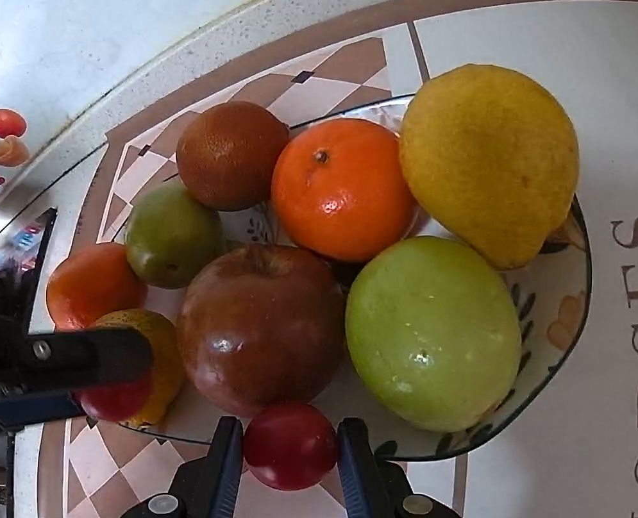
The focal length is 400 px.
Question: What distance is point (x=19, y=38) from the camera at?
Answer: It's roughly 250 mm from the lens.

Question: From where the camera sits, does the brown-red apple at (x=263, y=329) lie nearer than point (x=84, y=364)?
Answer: No.

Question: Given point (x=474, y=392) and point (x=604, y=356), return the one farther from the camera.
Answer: Probably point (x=604, y=356).

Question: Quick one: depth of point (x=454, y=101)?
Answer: Its depth is about 106 mm.

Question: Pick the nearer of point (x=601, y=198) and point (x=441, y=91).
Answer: Point (x=441, y=91) is nearer the lens.

